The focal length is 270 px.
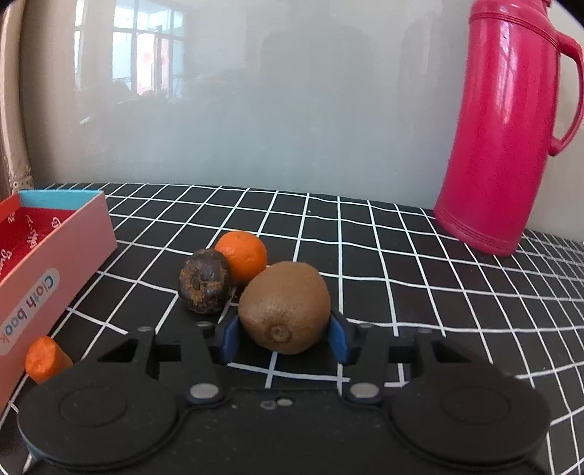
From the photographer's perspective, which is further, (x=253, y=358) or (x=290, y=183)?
(x=290, y=183)

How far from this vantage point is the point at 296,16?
0.25 m

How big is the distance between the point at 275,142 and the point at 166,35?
0.23 meters

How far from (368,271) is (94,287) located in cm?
22.6

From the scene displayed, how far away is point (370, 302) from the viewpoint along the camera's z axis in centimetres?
18.9

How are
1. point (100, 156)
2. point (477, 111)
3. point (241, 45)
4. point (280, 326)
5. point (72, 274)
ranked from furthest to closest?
1. point (100, 156)
2. point (241, 45)
3. point (477, 111)
4. point (72, 274)
5. point (280, 326)

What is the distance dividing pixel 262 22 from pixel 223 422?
0.38m

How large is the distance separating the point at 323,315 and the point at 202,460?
9.0 centimetres

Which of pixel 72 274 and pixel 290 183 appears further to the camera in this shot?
pixel 290 183

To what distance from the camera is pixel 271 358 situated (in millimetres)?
147

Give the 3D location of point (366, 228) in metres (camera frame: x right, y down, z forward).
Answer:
(0.085, -0.022, 0.277)

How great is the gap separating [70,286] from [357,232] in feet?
0.87

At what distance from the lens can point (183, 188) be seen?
34.0cm

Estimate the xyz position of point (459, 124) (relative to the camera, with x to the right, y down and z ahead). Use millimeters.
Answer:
(209, -150, 254)

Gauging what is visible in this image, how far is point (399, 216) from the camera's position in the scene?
1.014 feet

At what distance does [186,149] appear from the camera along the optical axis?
36.0cm

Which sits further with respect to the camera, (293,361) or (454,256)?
(454,256)

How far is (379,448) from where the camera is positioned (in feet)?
0.13

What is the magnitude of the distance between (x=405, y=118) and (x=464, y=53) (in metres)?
0.14

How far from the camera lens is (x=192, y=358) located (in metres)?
0.07

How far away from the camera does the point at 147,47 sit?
10.83 inches

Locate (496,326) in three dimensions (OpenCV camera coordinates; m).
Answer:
(0.172, 0.063, 0.165)

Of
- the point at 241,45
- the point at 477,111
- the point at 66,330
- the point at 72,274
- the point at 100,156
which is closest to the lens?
the point at 66,330
